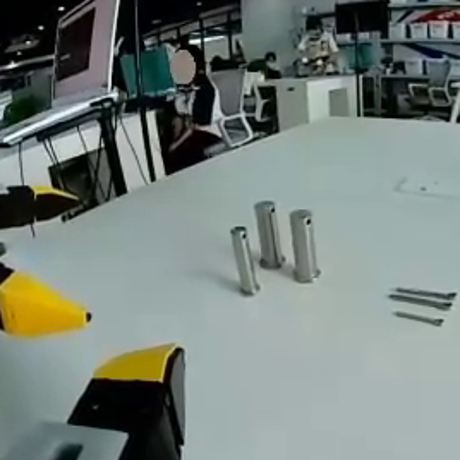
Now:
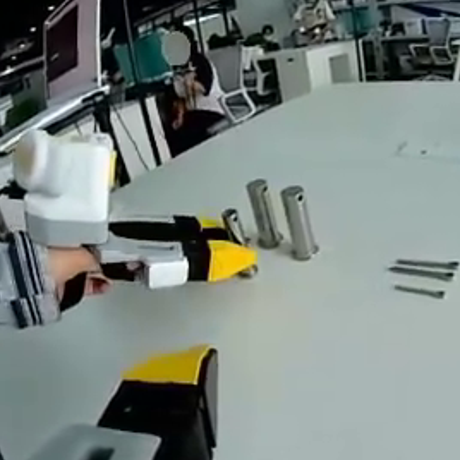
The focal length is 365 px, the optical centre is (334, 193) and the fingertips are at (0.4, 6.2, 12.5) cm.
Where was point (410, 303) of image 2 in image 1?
[409, 329]
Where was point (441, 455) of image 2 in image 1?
out of view
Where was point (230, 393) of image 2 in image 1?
[226, 405]
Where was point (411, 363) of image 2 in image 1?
[410, 384]
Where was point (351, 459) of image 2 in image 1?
out of view
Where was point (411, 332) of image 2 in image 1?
[410, 355]
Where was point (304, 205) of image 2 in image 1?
[311, 229]
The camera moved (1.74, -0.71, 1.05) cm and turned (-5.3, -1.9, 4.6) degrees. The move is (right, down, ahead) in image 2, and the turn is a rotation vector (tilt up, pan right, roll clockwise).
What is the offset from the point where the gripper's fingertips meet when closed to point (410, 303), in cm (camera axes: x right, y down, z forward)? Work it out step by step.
In image 1: (409, 329)
Lens distortion: too large to triangulate
Depth by eye ≈ 25.6 cm
Right of the camera ≈ 5.6 cm
Down from the camera ≈ 8.1 cm
From the fingertips = (right, down, depth) − fingertips = (5.6, 8.1, 25.6) − (0.4, 6.2, 12.5) = (5.2, 1.9, 13.1) cm
Would the fingertips close on that exact spot? no
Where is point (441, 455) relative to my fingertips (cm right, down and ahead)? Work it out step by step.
In image 1: out of view, so can't triangulate
Depth by eye ≈ 14.6 cm
Right of the camera ≈ 5.5 cm
Down from the camera ≈ 13.5 cm
From the fingertips = (right, down, depth) − fingertips = (5.5, 13.5, 14.6) − (0.4, 6.2, 12.5) = (5.1, 7.3, 2.1) cm
Would the fingertips close on that exact spot? no
